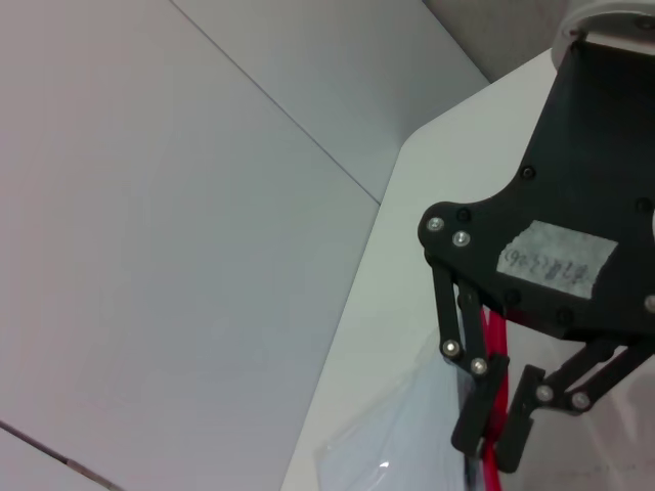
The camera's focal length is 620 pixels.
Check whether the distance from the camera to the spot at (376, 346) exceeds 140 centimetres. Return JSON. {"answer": false}
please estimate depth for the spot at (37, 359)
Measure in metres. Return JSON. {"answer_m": 0.494}
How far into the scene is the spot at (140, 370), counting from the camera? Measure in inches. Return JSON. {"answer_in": 21.5}
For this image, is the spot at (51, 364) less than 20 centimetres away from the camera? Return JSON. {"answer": false}
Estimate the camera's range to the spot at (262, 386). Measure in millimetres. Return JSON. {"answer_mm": 616}
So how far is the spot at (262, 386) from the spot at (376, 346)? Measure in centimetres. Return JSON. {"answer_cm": 12.4}
